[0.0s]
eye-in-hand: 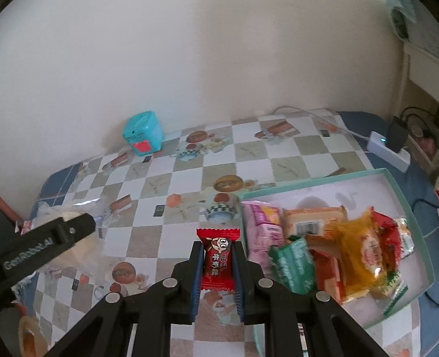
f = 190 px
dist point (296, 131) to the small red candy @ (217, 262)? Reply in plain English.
As the crow flies, point (296, 131) to the small red candy @ (217, 262) is 38.3 centimetres.

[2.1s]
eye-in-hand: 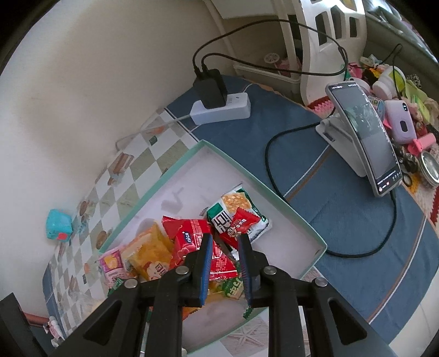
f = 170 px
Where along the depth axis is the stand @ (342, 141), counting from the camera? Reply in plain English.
Measured from the camera, the stand @ (342, 141) is 20.4 centimetres away.

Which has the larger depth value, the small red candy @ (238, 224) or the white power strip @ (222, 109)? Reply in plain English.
In this photo, of the small red candy @ (238, 224) and the white power strip @ (222, 109), the more distant one is the white power strip.

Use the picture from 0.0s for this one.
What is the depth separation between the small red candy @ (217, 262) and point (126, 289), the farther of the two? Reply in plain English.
Relative to the camera, point (126, 289) is deeper than the small red candy @ (217, 262) by 13.6 centimetres.

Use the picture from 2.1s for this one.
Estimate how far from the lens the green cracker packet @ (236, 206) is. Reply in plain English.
The camera is separated from the green cracker packet @ (236, 206) by 19.6 centimetres.

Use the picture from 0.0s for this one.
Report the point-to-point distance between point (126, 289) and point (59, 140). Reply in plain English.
Between point (126, 289) and point (59, 140), the distance is 57.6 centimetres.

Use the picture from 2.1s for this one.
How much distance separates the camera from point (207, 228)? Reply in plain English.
From the lens, point (207, 228) is about 17.5 centimetres away.

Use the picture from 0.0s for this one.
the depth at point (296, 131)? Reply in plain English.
Point (296, 131) sits 40.2 centimetres from the camera.

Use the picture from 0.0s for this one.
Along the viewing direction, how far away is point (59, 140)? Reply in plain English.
The depth of point (59, 140) is 48.0 centimetres.

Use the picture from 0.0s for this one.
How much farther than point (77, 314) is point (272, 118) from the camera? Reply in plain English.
The depth gap between point (77, 314) and the farther point (272, 118) is 23.4 centimetres.

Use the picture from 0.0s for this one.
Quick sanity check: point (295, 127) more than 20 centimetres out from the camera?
Yes

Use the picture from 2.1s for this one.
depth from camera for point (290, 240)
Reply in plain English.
Relative to the camera, point (290, 240) sits at a depth of 18.4 centimetres.

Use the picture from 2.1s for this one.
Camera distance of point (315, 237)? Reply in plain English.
The camera's distance to point (315, 237) comes out to 15.9 centimetres.

